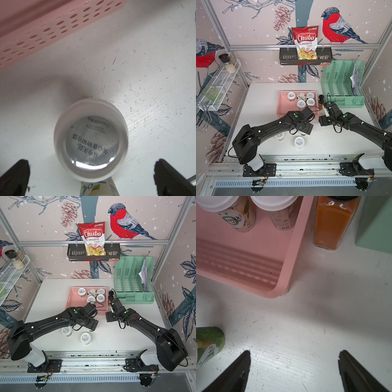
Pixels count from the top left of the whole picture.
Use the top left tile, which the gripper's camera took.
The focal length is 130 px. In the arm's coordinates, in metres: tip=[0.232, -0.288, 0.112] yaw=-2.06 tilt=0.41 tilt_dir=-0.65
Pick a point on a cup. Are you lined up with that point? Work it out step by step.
Cup: pixel (90, 137)
Where the gripper would land: (90, 147)
Offset right in the image ≈ 0.000 m
Offset up in the image ≈ 0.009 m
Image right, in the arm's axes = (cos(yaw), sin(yaw)) = (cos(-2.06), sin(-2.06)) = (-0.470, -0.883)
Image up, in the arm's axes = (-sin(yaw), cos(yaw)) = (0.883, -0.470)
Move = offset right * image right + offset up * image up = 0.000 * (-0.470, -0.883) + 0.009 * (0.883, -0.470) = (0.008, -0.004) m
New position = tip + move = (0.232, -0.288) + (0.008, -0.004) = (0.240, -0.292) m
Length of the move = sqrt(0.008^2 + (-0.004)^2) = 0.009 m
Lined up (within 0.02 m)? 0.009 < 0.02, so yes
